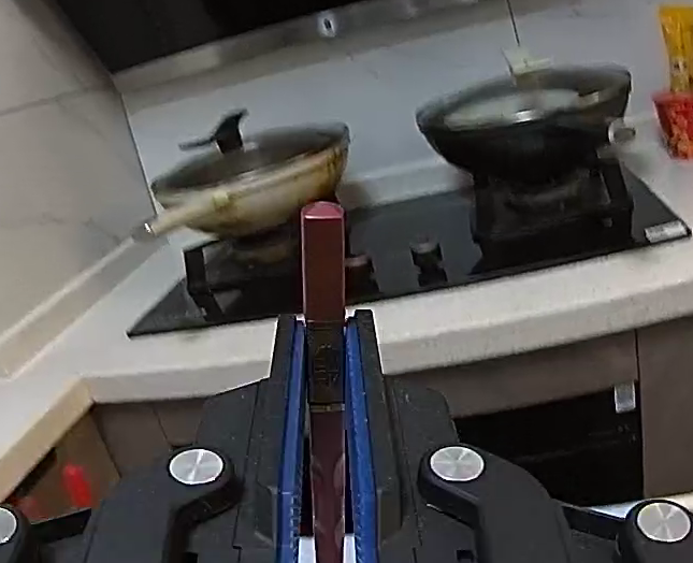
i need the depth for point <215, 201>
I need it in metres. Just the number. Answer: 0.901
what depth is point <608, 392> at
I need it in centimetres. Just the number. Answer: 72.7
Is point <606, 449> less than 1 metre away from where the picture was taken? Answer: Yep.
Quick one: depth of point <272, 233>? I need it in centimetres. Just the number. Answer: 103.7
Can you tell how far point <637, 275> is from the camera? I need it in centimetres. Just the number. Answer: 69.0
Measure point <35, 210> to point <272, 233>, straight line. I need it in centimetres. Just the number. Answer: 38.3
